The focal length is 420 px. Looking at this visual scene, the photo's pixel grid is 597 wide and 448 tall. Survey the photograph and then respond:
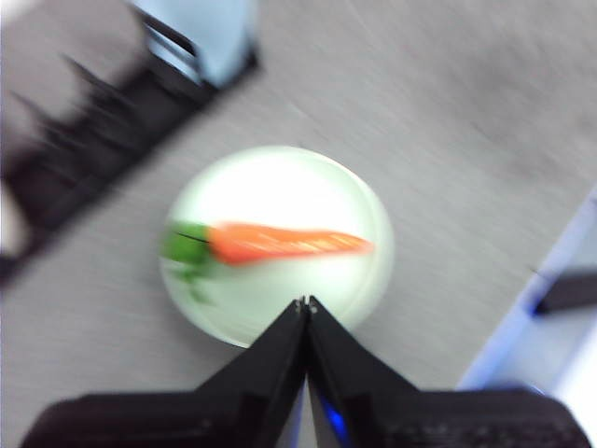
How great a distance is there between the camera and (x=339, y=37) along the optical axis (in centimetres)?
53.9

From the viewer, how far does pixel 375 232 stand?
15.34 inches

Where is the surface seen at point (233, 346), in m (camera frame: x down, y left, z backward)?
(0.107, 0.063, -0.373)

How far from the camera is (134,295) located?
16.02 inches

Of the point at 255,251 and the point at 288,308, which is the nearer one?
the point at 288,308

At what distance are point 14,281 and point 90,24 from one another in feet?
1.290

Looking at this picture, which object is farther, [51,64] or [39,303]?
[51,64]

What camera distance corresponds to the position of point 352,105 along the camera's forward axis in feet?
1.597

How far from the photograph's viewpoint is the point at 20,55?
0.599m

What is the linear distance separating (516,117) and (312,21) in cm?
28.5

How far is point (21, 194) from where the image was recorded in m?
0.460

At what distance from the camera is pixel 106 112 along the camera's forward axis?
1.612 ft

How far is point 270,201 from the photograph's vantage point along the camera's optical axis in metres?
0.431

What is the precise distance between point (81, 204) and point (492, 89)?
1.518 ft

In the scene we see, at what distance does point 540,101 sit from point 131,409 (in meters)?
0.513

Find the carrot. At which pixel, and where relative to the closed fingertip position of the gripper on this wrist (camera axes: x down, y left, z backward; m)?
(281, 243), offset (-0.010, 0.022, -0.257)

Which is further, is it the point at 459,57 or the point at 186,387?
the point at 459,57

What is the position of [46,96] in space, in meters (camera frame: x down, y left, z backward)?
(-0.166, 0.336, -0.552)
